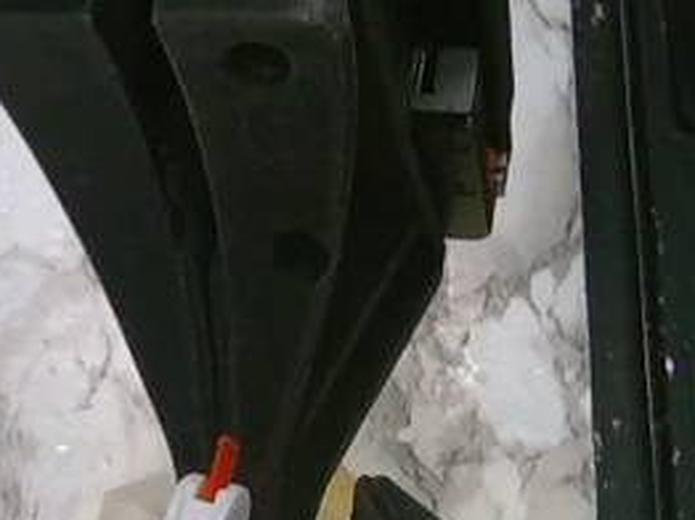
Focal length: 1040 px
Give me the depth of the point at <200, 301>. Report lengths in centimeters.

I'd say 15.5 centimeters.

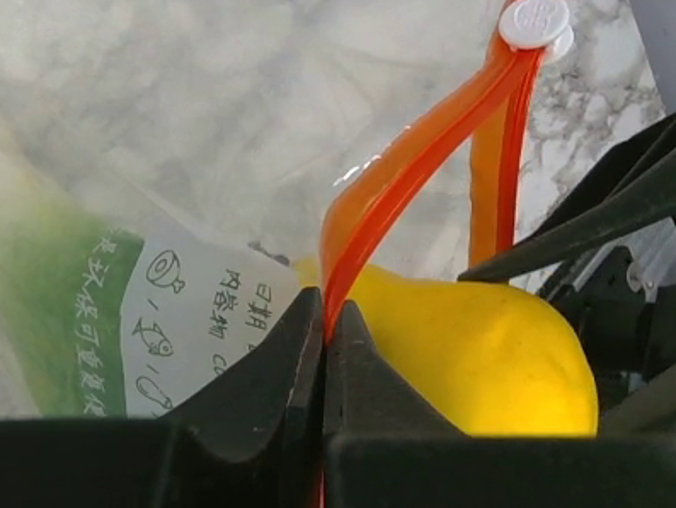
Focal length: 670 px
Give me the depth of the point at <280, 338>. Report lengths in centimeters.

I'd say 11.3 centimeters.

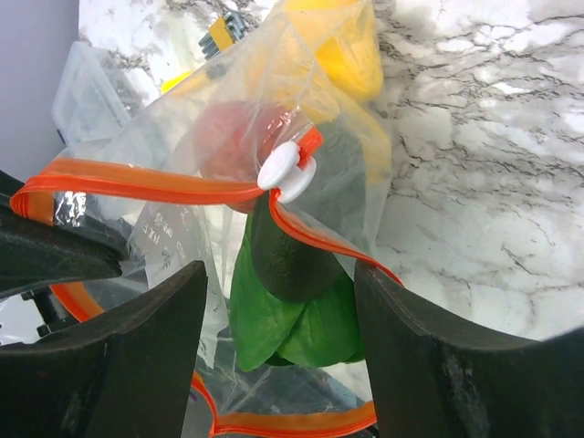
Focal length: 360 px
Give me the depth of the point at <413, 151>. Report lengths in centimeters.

I'd say 28.2 centimeters.

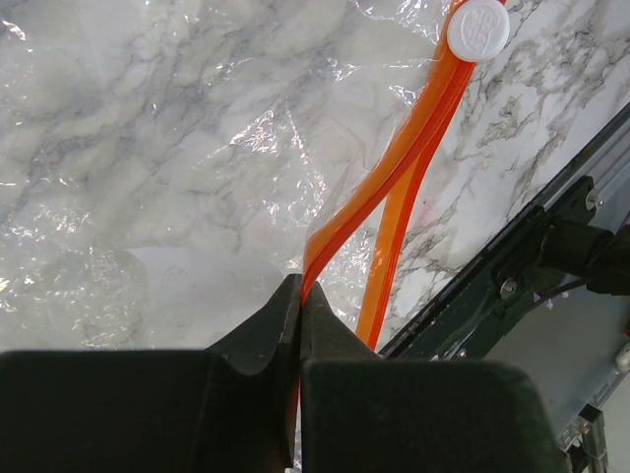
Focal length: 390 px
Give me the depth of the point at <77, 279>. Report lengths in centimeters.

I'd say 23.4 centimeters.

